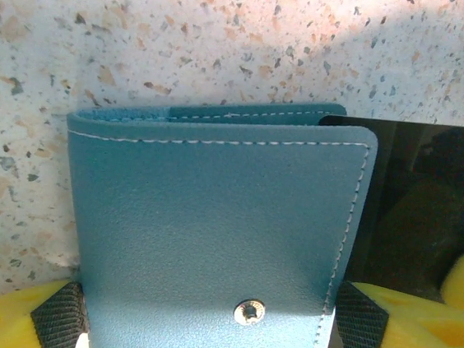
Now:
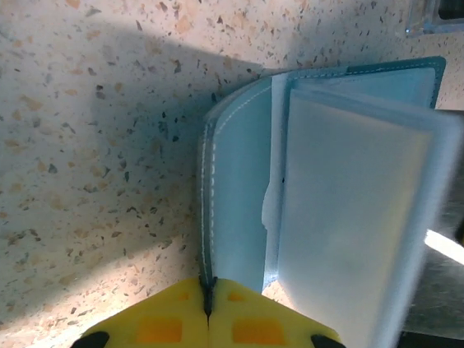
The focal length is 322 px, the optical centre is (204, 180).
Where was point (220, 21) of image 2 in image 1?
[80, 21]
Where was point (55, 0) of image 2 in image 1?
out of view
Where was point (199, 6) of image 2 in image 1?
[37, 2]
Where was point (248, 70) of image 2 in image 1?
[147, 84]
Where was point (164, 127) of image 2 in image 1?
[11, 164]
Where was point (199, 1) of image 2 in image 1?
out of view
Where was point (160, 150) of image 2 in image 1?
[10, 192]
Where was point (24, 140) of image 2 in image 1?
out of view
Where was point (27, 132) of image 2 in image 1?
out of view
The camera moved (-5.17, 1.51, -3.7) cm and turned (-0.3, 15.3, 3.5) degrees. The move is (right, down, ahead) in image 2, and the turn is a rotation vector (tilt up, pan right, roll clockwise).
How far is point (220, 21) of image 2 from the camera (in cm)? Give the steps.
Match in image 1: (80, 21)
Lens distortion: small
Corrected for the turn = (80, 21) rotated by (0.3, -15.3, -3.5) degrees = (-46, 5)
Parallax in x = -46 − 220 = -266 px
Pixels from centre = -46 − 204 = -250 px
Depth = (focal length × move right − pixels from centre × move ahead) ÷ parallax = (322 × (-5.17) − (-250) × (-3.7)) ÷ (-266) = (-1664.74 − 925) ÷ (-266) = -2589.74 ÷ (-266) = 9.7 cm
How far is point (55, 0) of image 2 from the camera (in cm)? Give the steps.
Match in image 1: out of view, so can't triangulate
Depth ≈ 6.9 cm
